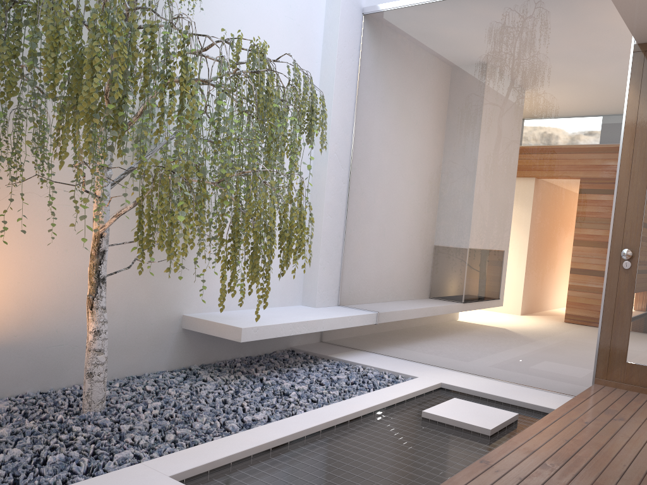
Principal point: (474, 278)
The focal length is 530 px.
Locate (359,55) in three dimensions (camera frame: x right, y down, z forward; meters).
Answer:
(-1.12, -2.12, 5.03)

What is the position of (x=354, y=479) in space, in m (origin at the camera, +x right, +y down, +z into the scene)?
(-0.54, 0.94, 2.49)

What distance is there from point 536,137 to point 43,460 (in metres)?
3.55

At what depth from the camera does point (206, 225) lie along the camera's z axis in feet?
8.78

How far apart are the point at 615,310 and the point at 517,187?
125 centimetres

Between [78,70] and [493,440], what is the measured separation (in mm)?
2662

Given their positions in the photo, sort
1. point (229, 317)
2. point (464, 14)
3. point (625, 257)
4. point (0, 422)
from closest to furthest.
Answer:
1. point (0, 422)
2. point (625, 257)
3. point (229, 317)
4. point (464, 14)

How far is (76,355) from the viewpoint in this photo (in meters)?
3.42

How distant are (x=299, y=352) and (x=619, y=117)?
332 cm

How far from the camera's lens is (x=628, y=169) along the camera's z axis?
12.5 feet

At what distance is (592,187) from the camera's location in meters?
3.95

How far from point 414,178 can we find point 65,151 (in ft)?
9.42

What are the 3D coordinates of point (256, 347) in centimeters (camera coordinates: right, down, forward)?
(-188, 60, 463)

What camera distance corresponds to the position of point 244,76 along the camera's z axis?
2.69 m

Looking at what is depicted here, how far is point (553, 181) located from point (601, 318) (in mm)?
1116

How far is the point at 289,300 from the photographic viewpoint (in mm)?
4894

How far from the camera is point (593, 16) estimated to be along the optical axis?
3934 mm

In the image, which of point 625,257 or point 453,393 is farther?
point 453,393

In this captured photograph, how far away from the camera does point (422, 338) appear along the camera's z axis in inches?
185

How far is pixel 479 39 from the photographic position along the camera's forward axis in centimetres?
440

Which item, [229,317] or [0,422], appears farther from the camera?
[229,317]

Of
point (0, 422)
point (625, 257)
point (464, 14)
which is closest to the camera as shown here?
point (0, 422)

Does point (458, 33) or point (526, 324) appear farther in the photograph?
point (458, 33)
